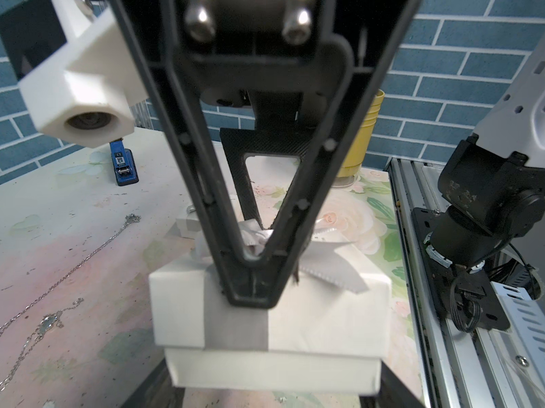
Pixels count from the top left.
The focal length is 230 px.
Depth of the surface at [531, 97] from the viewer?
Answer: The surface at [531, 97] sits about 21.2 cm away.
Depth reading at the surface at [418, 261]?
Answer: Close to 31.8 cm.
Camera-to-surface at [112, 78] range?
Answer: The depth is 9.5 cm.
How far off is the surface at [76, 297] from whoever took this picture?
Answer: I'd estimate 25.1 cm.
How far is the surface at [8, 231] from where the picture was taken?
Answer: 32.3 cm from the camera.
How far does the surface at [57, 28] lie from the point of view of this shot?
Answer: I'd estimate 8.0 cm.
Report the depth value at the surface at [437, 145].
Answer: That's 54.2 cm.
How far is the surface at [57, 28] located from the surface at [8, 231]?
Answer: Close to 40.4 cm.
